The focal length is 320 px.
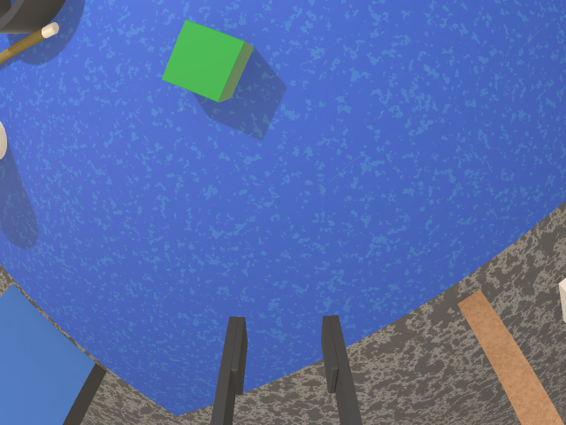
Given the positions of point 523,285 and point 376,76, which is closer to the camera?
point 376,76

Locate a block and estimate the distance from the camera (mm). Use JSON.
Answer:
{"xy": [207, 62], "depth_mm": 174}

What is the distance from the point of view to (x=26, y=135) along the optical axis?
0.234 m

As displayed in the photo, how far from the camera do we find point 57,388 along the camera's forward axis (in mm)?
1214

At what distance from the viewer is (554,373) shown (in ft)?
4.969

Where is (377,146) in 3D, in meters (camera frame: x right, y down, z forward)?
(0.070, -0.049, 0.231)

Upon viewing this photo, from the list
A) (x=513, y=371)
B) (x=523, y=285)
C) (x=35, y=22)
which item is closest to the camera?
(x=35, y=22)

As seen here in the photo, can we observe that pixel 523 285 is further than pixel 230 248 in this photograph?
Yes

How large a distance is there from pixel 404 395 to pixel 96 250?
5.889 ft

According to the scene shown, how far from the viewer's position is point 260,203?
254mm

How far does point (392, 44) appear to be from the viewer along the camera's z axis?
0.199 m

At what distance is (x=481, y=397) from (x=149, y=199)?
7.386 ft

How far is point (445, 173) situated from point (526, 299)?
4.981 ft

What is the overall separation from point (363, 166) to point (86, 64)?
0.786 ft

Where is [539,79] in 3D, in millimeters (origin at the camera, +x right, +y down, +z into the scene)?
(215, -113, 195)

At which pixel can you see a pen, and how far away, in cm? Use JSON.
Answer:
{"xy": [18, 48], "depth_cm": 19.1}

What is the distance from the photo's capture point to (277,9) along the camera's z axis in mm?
193

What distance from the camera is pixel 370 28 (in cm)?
19.5

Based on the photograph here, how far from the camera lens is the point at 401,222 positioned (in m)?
0.255
